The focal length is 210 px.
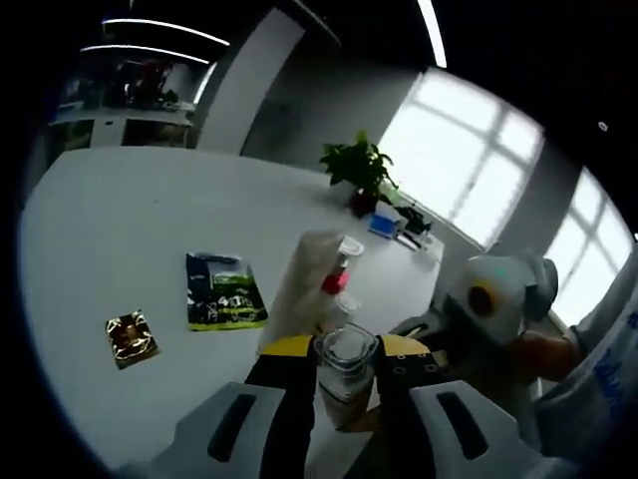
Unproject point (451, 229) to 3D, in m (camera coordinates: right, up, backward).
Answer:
(1.206, 0.183, -2.072)

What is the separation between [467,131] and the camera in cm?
183.6

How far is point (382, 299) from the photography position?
0.470m

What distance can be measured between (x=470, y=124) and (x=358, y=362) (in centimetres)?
269.0

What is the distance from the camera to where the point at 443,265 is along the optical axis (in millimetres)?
2160

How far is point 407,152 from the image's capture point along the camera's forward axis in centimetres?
219.8

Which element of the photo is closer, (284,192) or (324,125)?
(284,192)

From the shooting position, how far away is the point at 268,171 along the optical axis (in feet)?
3.274

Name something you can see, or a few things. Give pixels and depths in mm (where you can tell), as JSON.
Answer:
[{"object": "white table", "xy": [110, 239]}, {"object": "potted green plant", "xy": [361, 172], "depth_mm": 965}, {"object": "flat dark green printed sachet", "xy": [224, 293], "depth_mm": 270}, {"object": "small gold foil packet", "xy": [131, 338]}, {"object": "red-collared bottle", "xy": [336, 276], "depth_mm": 206}]

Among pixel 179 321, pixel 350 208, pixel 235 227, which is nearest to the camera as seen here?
pixel 179 321

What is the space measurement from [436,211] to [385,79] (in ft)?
6.021

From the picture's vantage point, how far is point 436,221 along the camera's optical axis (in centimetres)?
213.4

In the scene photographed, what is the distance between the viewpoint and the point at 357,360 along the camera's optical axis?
97 mm

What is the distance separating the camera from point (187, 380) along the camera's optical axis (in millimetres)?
143

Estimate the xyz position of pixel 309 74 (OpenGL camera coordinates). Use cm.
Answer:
(-47.0, 263.9, -244.5)

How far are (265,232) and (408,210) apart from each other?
1197 mm

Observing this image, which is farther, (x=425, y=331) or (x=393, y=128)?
(x=393, y=128)

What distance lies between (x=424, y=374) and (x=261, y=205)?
62.6cm
